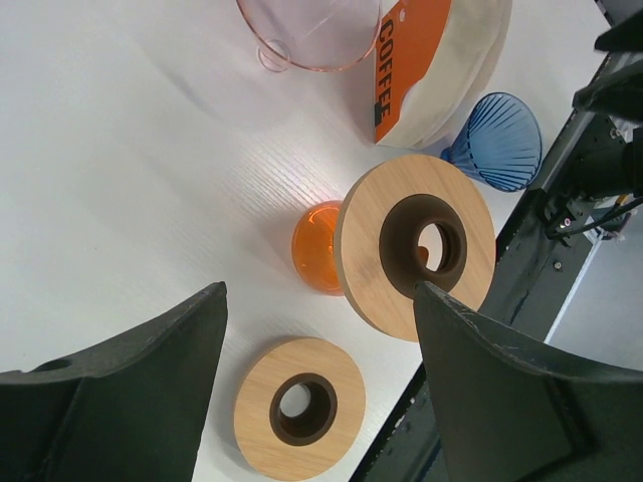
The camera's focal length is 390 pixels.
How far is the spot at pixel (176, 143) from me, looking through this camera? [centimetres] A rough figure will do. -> Along the camera's viewing axis, the spot at pixel (176, 143) is 33 centimetres out.
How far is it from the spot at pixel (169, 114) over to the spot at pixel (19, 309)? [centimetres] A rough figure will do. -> In the real scene, the spot at pixel (169, 114) and the spot at pixel (19, 309) are separated by 19 centimetres, point to point.
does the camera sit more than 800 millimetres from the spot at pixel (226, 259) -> no
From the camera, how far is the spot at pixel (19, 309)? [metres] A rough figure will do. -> The camera sees the spot at pixel (19, 309) at a depth of 0.28 metres.
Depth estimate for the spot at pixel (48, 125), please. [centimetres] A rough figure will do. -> The spot at pixel (48, 125) is at a depth of 29 centimetres.
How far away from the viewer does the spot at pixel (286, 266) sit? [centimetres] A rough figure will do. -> The spot at pixel (286, 266) has a depth from the camera of 36 centimetres.
